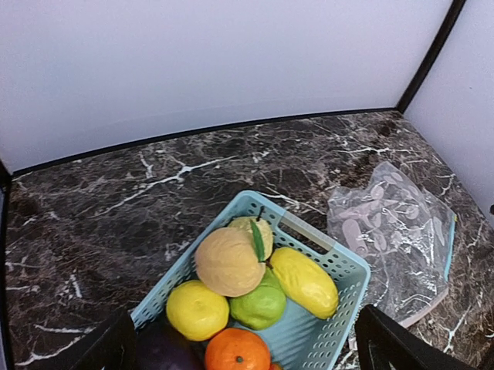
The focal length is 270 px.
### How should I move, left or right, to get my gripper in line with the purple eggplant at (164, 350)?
That's left.

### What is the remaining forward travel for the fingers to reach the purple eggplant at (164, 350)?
About 0.080 m, forward only.

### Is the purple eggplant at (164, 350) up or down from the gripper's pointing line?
It's down.

